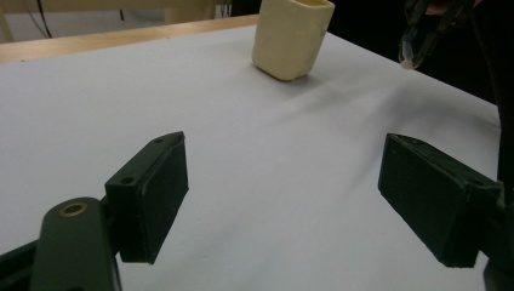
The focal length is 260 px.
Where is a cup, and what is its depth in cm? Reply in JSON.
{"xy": [293, 22], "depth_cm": 34.4}
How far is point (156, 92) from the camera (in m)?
0.32
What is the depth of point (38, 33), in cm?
168.5
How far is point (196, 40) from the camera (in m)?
0.45
